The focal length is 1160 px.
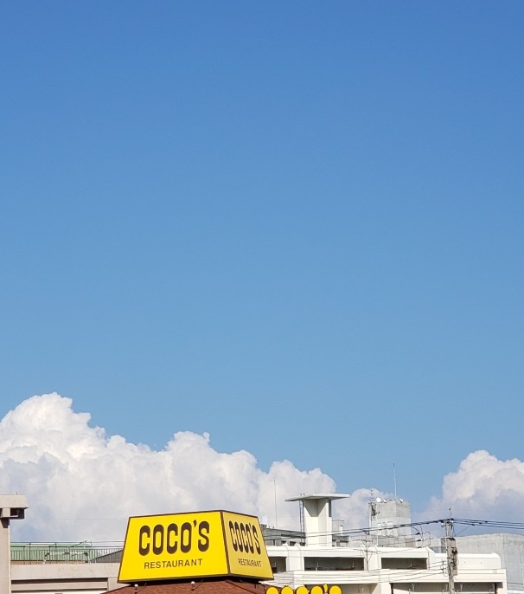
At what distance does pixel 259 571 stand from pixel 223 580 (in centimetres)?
350

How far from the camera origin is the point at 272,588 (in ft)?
162

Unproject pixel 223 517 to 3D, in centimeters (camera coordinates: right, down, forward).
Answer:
(-182, 1041, 5499)

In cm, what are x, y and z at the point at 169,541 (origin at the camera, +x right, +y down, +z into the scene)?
(-437, 1159, 5519)

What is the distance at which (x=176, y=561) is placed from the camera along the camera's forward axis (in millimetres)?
54661

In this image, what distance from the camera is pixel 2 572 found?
7709 cm

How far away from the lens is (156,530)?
182ft

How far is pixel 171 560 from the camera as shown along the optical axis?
54756mm

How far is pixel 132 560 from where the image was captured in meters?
55.6

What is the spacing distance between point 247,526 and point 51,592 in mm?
27784

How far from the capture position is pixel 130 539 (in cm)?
5604

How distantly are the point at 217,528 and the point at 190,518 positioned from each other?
1502 mm

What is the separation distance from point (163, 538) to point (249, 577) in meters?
4.61

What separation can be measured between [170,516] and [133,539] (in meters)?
2.18

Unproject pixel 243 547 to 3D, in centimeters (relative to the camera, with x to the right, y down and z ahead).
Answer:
(-90, 1212, 5631)

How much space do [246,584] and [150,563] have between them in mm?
4631

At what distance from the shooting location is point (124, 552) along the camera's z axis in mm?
55794

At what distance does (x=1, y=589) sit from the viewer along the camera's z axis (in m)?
76.6
